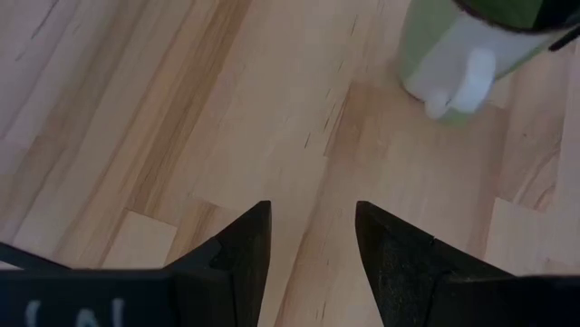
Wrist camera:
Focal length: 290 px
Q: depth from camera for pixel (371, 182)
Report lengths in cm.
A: 23.9 centimetres.
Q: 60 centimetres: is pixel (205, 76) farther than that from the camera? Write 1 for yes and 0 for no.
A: 0
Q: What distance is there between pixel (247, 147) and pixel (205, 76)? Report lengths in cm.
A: 7.5 centimetres.
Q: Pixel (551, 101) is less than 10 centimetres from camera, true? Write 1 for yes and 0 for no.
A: 0
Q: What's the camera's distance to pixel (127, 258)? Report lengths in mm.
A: 221 millimetres.
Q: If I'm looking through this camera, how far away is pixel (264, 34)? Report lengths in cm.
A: 26.5 centimetres.
